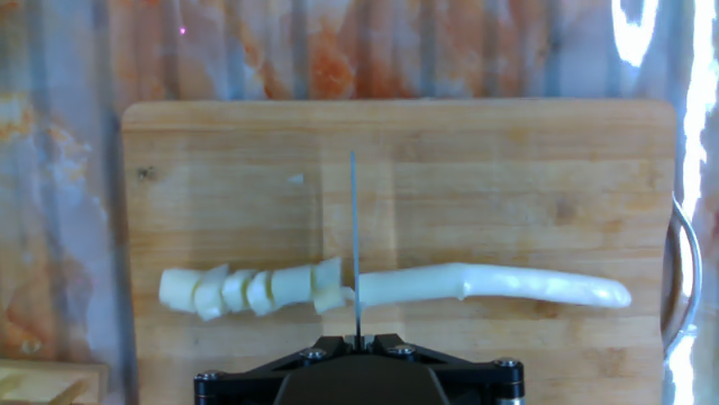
Depth of the spot at pixel <578, 132> from the viewer?
A. 0.13 m B. 0.08 m C. 0.31 m D. 0.20 m
C
Range to the spot at pixel <297, 222>?
A. 1.33 m B. 0.64 m C. 0.31 m
C
Please report the distance between the lens and the spot at pixel <148, 64>.
A. 0.58 m B. 1.07 m C. 0.32 m D. 0.17 m
C
